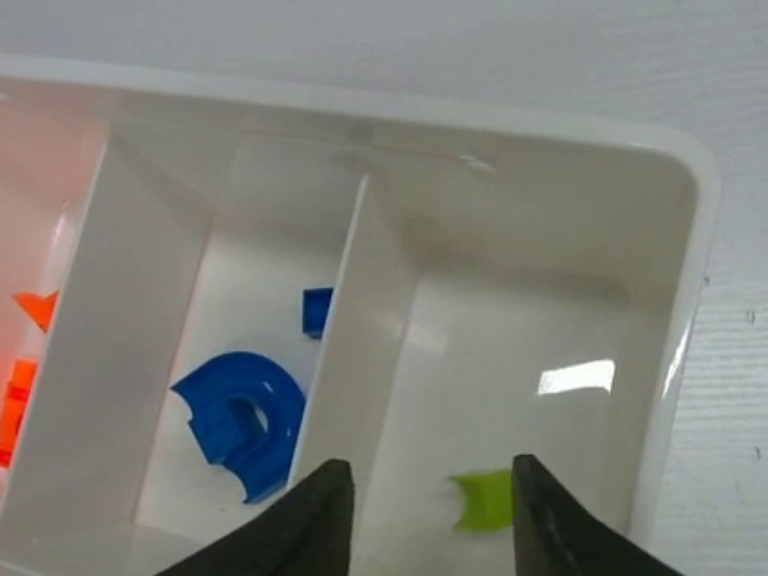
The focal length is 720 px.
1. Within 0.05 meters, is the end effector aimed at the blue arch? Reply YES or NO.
NO
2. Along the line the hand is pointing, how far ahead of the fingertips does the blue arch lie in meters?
0.065
